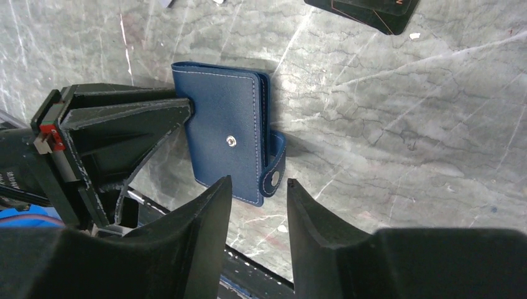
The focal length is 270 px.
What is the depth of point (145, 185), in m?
0.334
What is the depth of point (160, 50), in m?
0.212
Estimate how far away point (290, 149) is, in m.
0.198
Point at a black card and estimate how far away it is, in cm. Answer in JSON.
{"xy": [388, 23], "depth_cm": 13.0}
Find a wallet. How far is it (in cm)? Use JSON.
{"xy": [237, 149], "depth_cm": 20.0}
